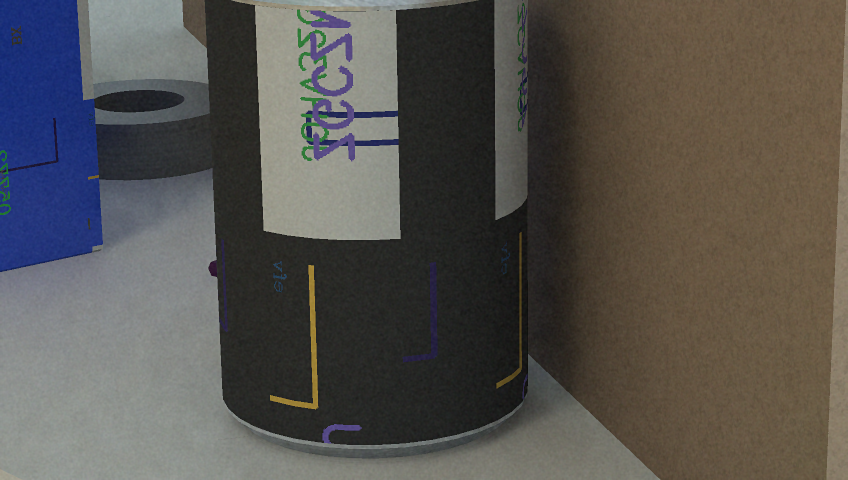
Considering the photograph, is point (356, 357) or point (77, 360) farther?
point (77, 360)

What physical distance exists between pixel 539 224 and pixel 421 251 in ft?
0.227

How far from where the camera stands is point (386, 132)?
487 millimetres

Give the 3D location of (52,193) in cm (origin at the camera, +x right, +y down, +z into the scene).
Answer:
(-10.8, -1.4, 65.3)

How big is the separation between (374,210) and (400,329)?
29 millimetres

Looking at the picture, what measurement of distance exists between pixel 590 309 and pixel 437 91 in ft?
0.245

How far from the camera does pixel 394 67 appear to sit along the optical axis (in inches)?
19.02

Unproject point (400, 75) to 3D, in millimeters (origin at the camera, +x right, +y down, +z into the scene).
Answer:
(-5, -36, 484)

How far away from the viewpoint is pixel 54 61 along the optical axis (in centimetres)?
64.3

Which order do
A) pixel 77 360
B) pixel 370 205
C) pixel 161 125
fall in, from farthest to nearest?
pixel 161 125
pixel 77 360
pixel 370 205

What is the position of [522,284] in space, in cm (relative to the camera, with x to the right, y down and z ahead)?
(2.3, 1.0, 52.4)

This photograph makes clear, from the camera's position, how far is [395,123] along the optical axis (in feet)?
1.597

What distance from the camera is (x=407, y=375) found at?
0.505 metres

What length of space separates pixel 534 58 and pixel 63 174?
0.558ft

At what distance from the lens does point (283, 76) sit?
487 millimetres

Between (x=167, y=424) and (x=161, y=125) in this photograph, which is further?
(x=161, y=125)

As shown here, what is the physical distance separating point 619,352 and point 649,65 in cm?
7.2

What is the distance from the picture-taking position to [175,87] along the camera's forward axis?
78.5 cm

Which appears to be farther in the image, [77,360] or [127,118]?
[127,118]

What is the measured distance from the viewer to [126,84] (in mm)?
791

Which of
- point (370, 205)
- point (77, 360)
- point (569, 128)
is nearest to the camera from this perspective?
point (370, 205)

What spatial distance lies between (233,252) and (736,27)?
0.136 m

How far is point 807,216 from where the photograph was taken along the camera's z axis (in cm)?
41.6
